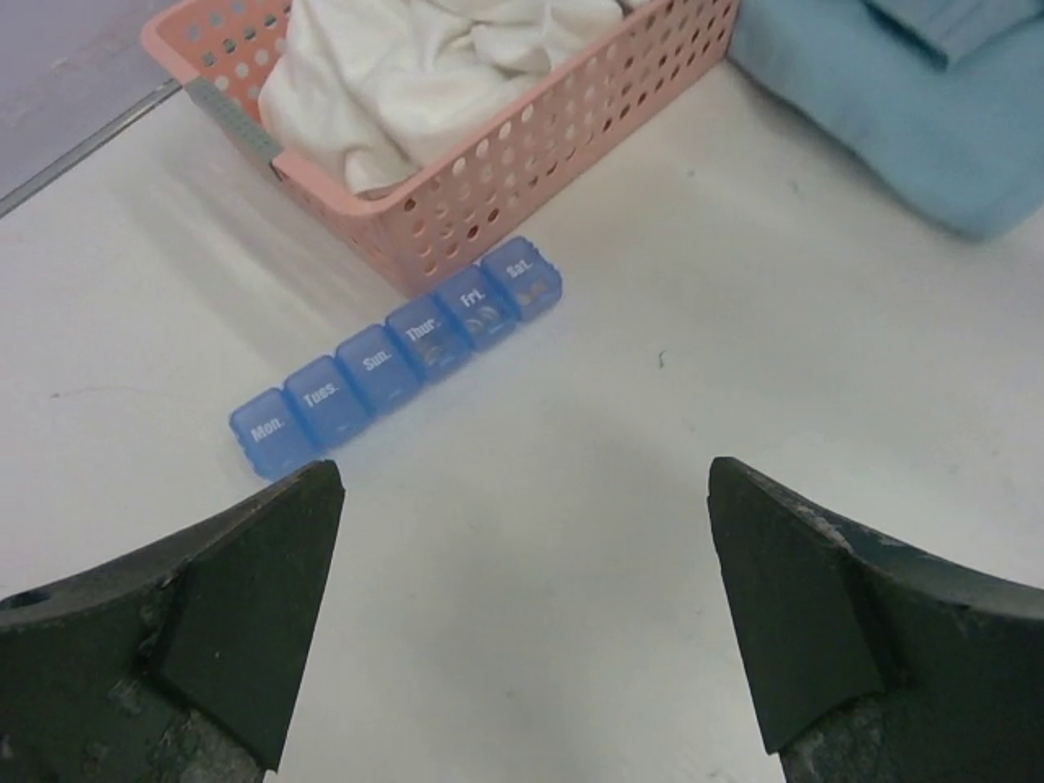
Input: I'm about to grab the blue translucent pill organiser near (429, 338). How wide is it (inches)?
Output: 1.5 in
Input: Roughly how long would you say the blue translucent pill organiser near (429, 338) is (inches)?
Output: 6.6 in
